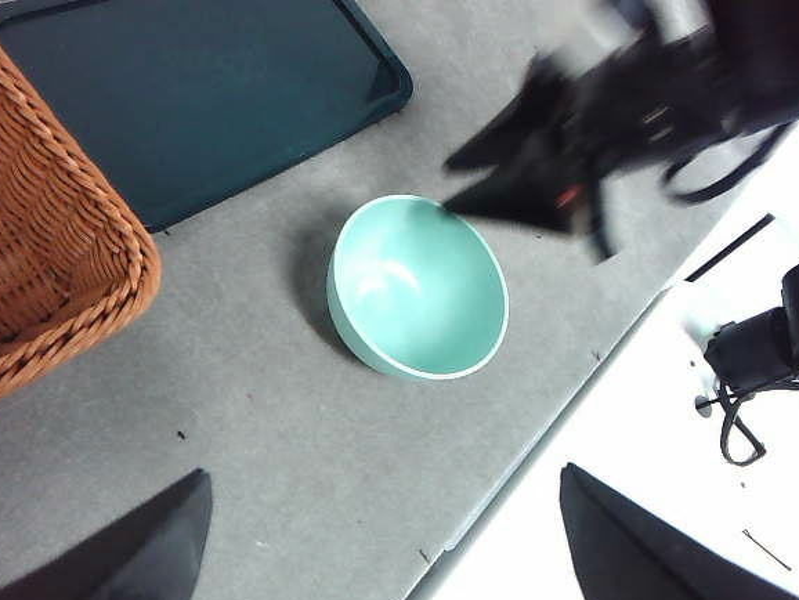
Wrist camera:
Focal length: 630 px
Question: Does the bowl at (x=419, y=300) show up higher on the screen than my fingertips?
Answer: Yes.

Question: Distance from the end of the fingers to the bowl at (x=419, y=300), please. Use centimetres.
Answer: 31.7 centimetres, roughly.

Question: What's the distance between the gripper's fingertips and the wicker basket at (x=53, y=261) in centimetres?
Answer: Estimated at 27.8 centimetres.

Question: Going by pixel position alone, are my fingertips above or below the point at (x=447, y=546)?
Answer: In the picture, the fingertips are above the point at (x=447, y=546).

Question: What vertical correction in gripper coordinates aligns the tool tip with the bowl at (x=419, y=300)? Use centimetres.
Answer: It's 6.0 centimetres down in the gripper's frame.

